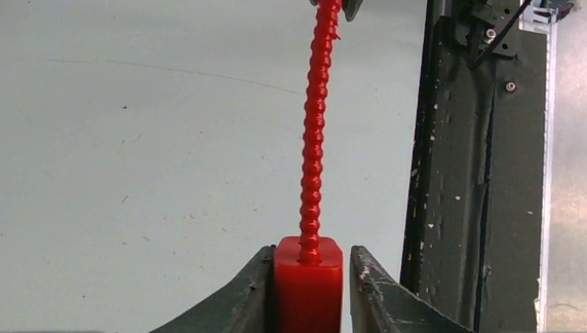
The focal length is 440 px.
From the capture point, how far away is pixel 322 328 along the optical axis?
0.108 metres

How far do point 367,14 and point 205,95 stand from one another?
180 mm

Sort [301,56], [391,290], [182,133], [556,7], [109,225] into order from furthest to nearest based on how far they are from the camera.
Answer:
[556,7] > [301,56] > [182,133] > [109,225] > [391,290]

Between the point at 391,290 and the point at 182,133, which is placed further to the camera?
the point at 182,133

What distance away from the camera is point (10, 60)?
38.8 cm

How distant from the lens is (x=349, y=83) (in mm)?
424

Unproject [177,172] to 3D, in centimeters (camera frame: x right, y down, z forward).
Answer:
(-9.8, 0.5, 38.1)

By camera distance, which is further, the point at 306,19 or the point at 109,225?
the point at 306,19

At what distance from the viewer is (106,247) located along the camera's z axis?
360 millimetres

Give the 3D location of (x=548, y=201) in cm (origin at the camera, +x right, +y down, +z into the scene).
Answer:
(25.1, 3.5, 41.8)

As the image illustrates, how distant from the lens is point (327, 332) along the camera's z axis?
10.8cm

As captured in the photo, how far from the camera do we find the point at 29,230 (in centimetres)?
35.6

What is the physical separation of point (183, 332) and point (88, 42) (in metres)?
0.385

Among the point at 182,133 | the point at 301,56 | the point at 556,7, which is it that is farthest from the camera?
the point at 556,7

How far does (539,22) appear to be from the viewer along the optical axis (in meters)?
0.466

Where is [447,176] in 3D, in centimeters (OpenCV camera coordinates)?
(14.6, 0.9, 41.0)

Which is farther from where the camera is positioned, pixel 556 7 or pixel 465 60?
pixel 556 7

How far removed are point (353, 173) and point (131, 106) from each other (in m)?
0.202

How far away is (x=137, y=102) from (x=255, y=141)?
106 millimetres

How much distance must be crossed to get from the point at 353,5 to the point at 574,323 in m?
0.398

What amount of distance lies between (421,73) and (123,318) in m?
0.352

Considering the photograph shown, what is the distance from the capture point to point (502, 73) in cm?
44.1

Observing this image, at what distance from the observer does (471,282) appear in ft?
1.267
